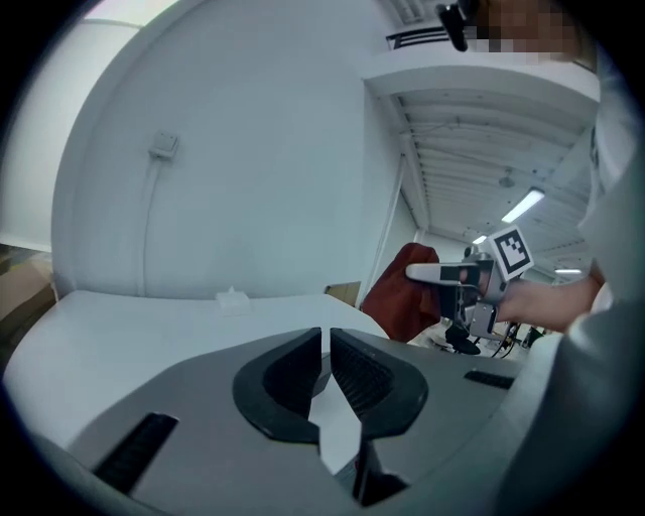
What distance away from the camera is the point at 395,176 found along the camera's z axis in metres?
1.667

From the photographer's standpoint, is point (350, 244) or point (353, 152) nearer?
point (353, 152)

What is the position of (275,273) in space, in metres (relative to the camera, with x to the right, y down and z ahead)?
(-0.252, 0.091, 0.760)

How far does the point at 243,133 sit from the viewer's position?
0.435 meters

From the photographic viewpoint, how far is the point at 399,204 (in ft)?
8.216

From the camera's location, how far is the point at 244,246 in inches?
23.32

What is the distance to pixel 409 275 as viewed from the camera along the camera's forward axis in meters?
0.211

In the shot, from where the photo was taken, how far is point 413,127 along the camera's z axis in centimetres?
133.7

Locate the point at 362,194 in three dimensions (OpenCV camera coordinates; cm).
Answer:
(30.8, -50.8, 117.3)

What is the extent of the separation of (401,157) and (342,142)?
53.37 inches

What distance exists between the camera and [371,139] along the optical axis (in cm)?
104.7

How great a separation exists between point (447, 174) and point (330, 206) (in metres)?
2.373

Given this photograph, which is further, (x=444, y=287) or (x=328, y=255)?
(x=328, y=255)

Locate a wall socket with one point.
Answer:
[162,147]

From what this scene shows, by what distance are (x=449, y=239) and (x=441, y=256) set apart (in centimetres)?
65.2

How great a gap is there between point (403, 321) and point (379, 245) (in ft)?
5.549

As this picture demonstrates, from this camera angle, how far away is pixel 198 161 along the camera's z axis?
0.365 metres

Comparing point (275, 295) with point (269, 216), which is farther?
point (275, 295)
